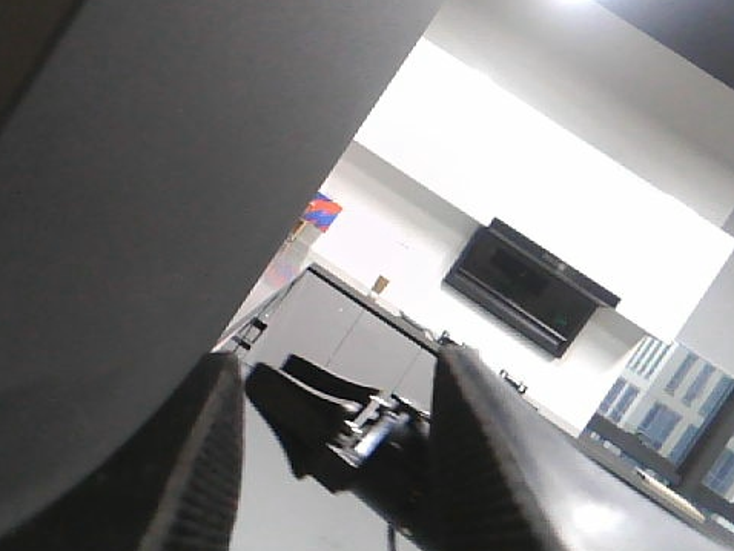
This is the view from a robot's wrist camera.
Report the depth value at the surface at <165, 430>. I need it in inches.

3.6

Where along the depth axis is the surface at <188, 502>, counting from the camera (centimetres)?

8.3

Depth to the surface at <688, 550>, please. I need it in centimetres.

7.0

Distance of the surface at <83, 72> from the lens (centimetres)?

19.7

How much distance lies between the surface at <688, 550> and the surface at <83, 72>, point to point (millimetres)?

182

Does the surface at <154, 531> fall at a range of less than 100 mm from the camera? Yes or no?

yes

